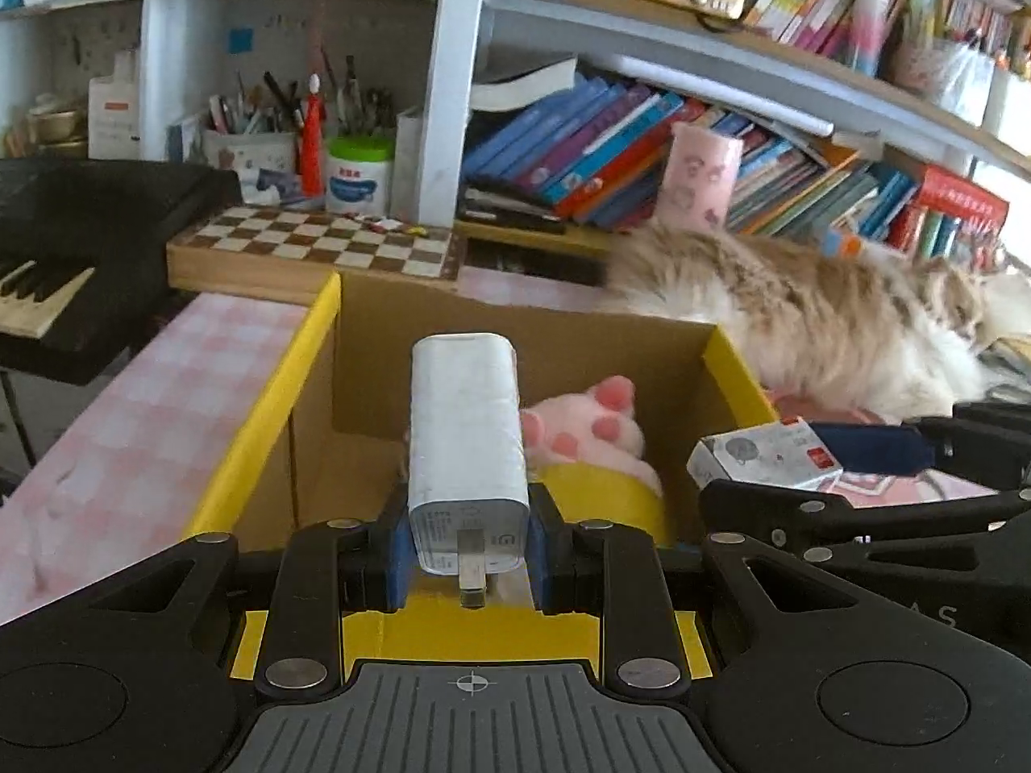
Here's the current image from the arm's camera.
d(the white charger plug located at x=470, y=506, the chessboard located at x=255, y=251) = 46 centimeters
